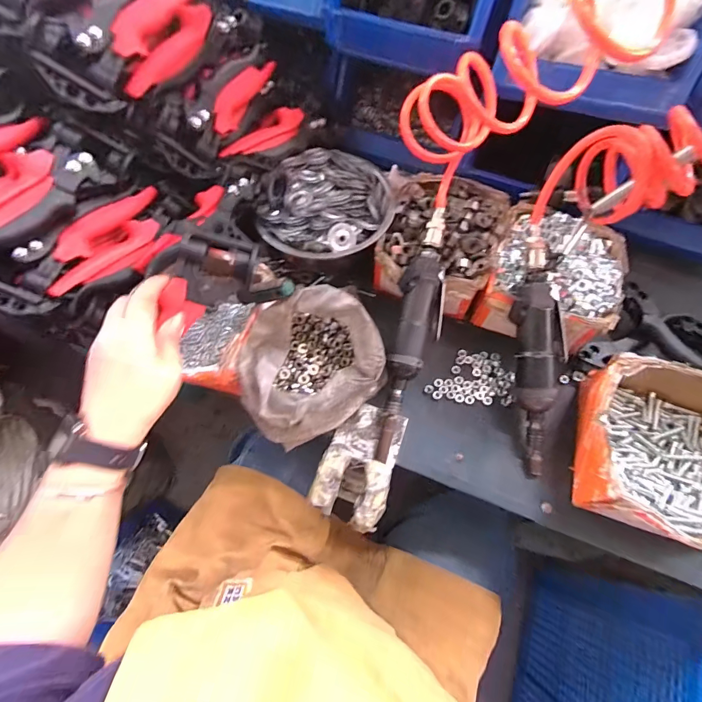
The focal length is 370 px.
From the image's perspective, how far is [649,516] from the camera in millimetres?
330

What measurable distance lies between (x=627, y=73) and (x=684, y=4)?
0.196 ft

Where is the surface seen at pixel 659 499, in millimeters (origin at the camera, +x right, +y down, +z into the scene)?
(306, 147, 369)

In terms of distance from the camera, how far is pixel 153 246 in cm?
44.4

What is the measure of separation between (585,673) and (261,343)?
774 mm

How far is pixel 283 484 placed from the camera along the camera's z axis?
48.8 centimetres

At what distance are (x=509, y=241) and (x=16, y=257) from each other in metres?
0.541

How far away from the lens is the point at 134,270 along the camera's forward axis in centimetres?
42.9

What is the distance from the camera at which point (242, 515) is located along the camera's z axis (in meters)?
0.454

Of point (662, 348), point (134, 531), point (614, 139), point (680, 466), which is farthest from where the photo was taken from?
point (134, 531)

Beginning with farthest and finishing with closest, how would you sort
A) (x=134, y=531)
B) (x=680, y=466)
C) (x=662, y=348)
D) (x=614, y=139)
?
(x=134, y=531), (x=662, y=348), (x=680, y=466), (x=614, y=139)

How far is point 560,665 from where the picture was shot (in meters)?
0.697

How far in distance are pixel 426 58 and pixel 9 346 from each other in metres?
1.044

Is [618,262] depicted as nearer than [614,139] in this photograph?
No

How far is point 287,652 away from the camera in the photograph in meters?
0.259

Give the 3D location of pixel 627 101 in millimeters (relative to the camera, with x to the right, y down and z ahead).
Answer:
(293, -265, 396)

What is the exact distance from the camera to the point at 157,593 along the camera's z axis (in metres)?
0.422

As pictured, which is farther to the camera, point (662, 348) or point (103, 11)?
point (662, 348)

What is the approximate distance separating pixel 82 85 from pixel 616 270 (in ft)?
1.999

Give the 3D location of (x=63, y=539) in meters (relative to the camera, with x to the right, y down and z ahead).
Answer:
(-0.221, 0.145, 0.286)

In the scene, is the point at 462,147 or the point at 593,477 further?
the point at 462,147

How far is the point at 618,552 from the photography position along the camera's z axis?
1.300ft

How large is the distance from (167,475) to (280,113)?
2.758 feet
